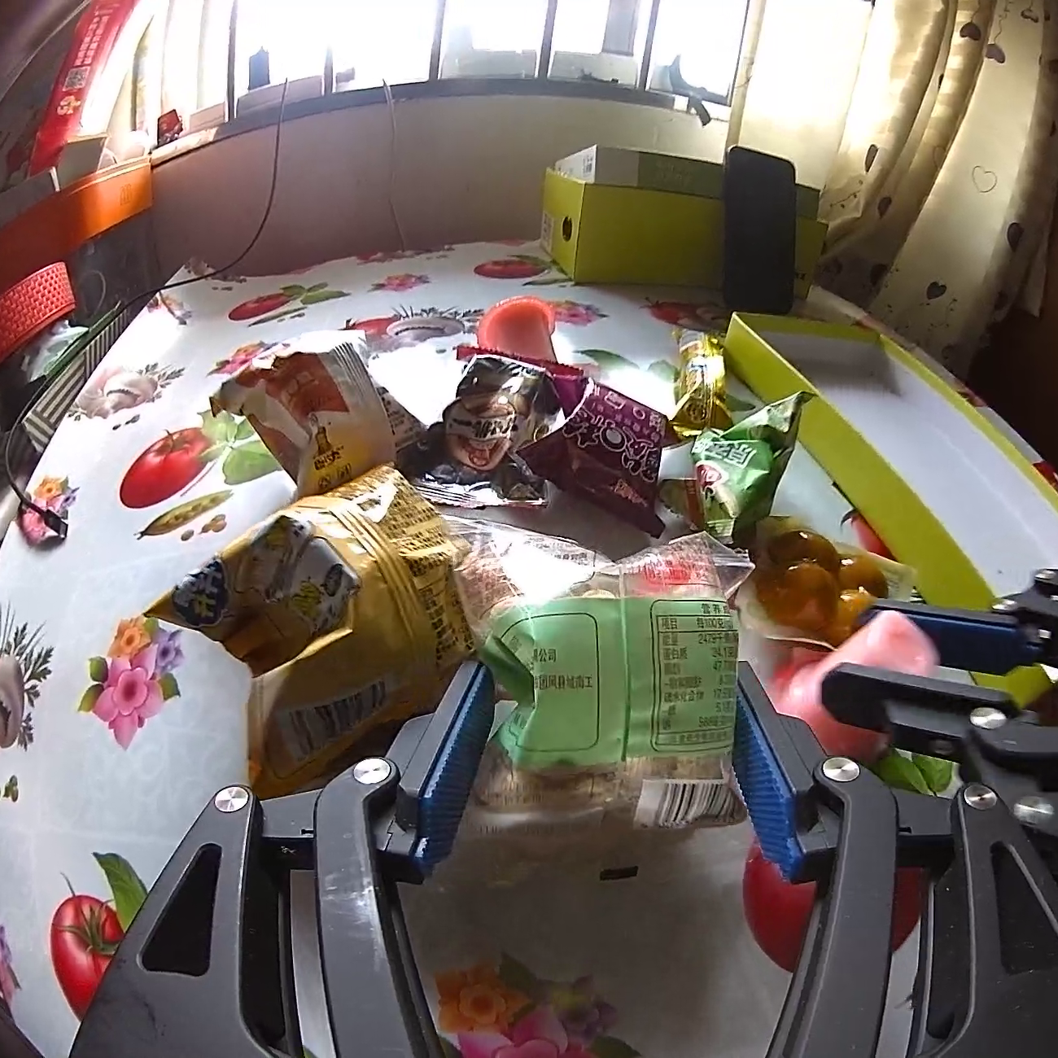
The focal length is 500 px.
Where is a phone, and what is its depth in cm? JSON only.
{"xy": [759, 192], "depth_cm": 35.4}
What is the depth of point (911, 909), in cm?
9.9
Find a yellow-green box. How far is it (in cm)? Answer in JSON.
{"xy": [601, 233], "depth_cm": 37.2}
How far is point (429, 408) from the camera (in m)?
0.241
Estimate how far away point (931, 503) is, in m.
0.236
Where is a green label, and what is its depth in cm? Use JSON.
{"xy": [610, 681], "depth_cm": 8.9}
